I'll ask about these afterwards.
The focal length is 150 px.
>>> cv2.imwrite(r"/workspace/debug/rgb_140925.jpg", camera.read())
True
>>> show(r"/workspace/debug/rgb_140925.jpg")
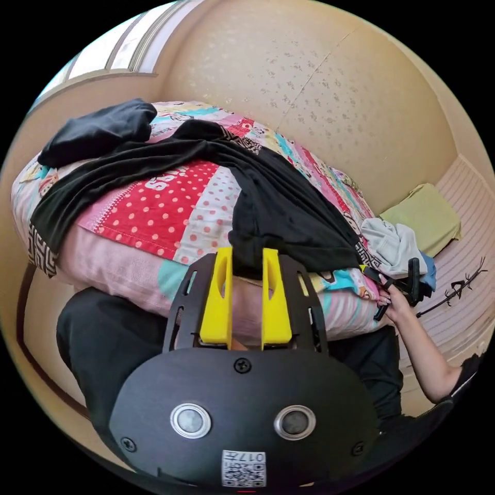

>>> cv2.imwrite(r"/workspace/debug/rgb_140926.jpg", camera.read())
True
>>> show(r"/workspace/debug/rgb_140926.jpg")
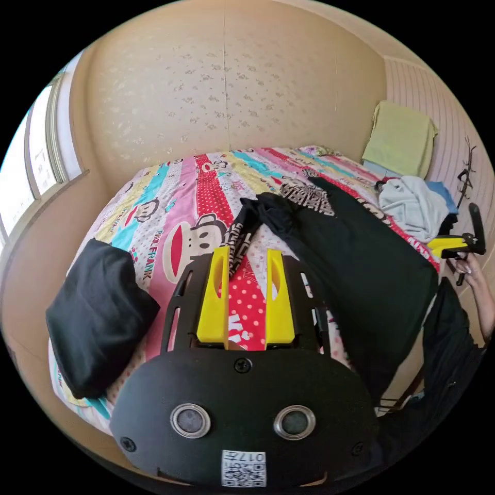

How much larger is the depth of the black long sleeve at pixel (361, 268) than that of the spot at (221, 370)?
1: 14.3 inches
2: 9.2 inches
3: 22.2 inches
2
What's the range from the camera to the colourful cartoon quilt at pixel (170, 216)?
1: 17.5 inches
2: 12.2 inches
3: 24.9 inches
1
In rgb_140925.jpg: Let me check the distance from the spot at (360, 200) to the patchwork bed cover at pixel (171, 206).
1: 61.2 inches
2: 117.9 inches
1
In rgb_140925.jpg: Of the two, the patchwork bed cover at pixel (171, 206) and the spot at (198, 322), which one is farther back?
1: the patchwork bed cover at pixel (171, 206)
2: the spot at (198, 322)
1
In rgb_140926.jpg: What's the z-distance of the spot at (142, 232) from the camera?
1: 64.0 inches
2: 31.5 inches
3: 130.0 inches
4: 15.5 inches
4
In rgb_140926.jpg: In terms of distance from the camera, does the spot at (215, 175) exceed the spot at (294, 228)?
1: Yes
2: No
1
